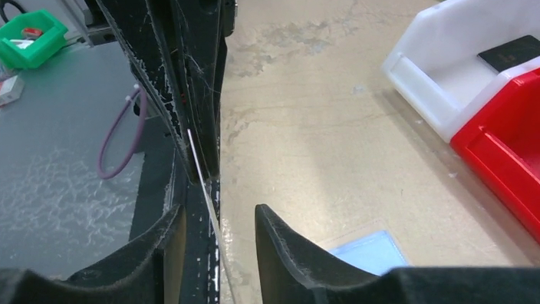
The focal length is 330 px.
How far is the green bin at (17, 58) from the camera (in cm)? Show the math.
Actual size ~ 16.8 cm
Edges: (1, 61), (55, 17)
Size in the image = sqrt((55 - 1)**2 + (61 - 17)**2) = 70 px
Distance from the camera = focal length * actual size / size in the image = 330 * 16.8 / 70 = 79.2 cm
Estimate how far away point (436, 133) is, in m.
0.33
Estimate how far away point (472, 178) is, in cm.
29.6
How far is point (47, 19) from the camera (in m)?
0.76
